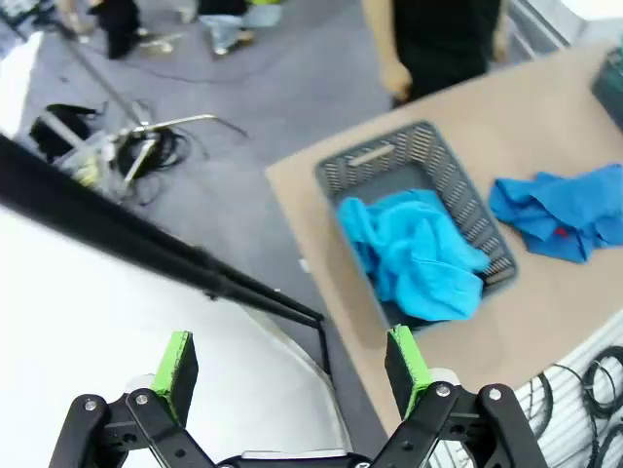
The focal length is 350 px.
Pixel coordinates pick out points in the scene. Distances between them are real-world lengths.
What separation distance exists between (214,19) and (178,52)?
20.55 inches

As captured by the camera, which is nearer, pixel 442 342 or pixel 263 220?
pixel 442 342

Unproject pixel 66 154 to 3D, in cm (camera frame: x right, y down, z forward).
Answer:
(-158.2, -52.1, 185.8)

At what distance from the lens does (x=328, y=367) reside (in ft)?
4.445

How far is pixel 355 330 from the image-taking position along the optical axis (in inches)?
23.21

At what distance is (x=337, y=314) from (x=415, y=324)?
0.446 feet

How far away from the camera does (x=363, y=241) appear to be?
0.558 metres

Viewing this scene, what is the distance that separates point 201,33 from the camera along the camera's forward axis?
2.115 metres

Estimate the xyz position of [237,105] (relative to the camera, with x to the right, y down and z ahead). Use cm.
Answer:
(-41.7, -72.1, 185.6)

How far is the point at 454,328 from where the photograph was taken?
0.570 m

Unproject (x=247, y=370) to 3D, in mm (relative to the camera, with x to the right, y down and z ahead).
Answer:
(-167, 351, 870)

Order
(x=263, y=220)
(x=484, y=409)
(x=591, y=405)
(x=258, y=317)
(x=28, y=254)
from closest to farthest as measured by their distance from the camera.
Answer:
(x=484, y=409) < (x=28, y=254) < (x=591, y=405) < (x=258, y=317) < (x=263, y=220)

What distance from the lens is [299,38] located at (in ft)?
6.428

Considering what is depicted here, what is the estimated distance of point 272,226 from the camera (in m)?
1.614

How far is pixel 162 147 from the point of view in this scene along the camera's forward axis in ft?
5.997

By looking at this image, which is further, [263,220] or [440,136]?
[263,220]

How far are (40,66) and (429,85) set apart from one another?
360.3 centimetres

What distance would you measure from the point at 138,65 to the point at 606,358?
290.8 centimetres

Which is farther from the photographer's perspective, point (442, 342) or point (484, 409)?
point (442, 342)

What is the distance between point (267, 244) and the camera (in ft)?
5.229

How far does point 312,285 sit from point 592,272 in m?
1.115

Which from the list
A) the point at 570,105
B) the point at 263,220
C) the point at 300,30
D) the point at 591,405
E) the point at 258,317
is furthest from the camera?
the point at 300,30

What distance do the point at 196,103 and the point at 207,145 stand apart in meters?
0.333
